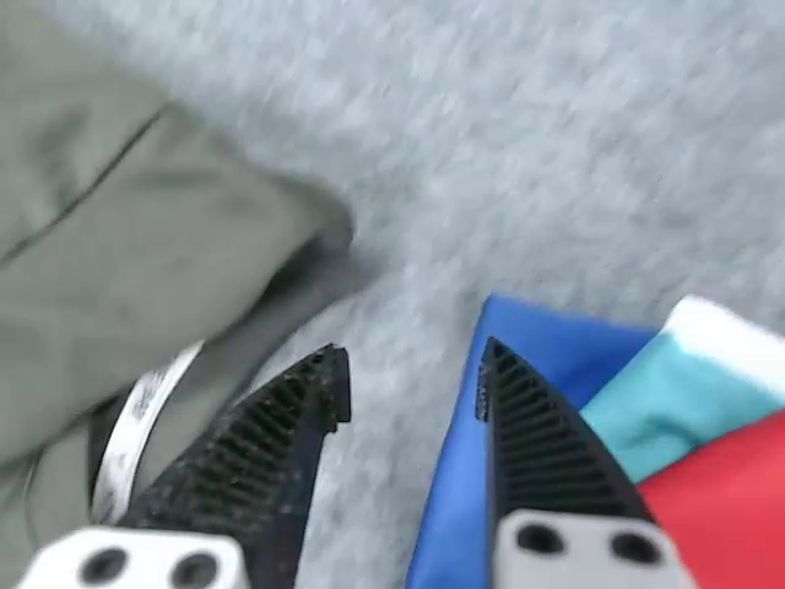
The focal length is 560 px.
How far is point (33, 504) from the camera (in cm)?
17.1
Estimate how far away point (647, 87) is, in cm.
17.2
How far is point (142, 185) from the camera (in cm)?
16.6
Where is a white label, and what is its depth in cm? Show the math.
Position in the image: (141, 423)
Endpoints: (97, 517), (168, 364)
Apparent size = √((168 − 97)² + (517 − 364)²) = 169 px
Real size ≈ 5.1 cm
Depth = focal length × real size / apparent size = 560 × 5.1 / 169 = 16.9 cm
